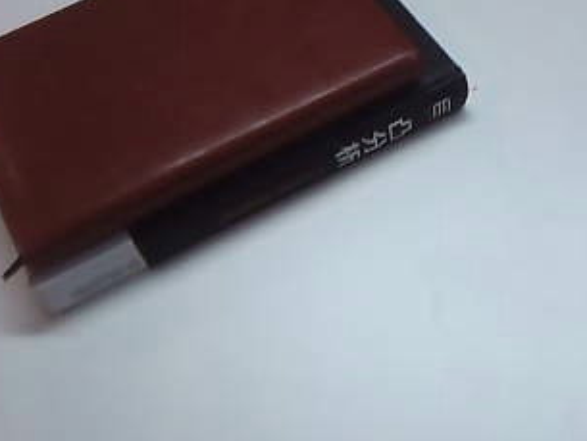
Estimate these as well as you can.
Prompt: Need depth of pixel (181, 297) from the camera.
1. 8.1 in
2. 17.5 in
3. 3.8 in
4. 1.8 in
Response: 2. 17.5 in

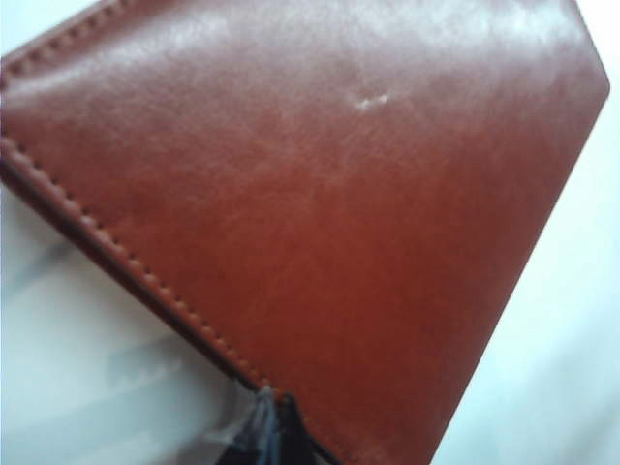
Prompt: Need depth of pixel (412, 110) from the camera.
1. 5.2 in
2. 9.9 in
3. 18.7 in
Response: 1. 5.2 in

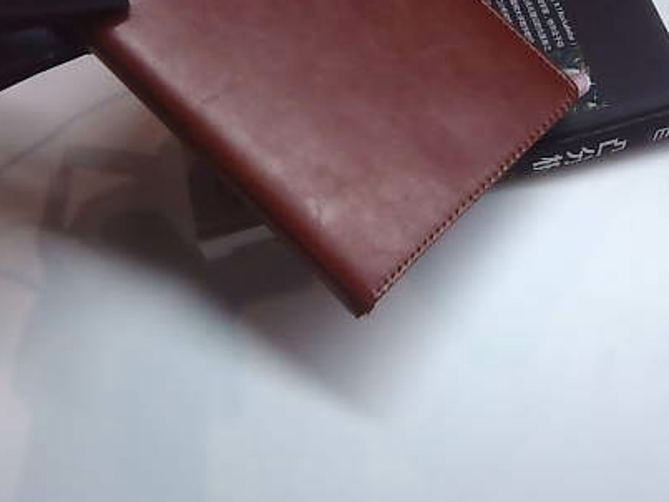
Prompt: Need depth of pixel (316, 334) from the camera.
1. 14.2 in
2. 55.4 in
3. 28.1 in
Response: 1. 14.2 in

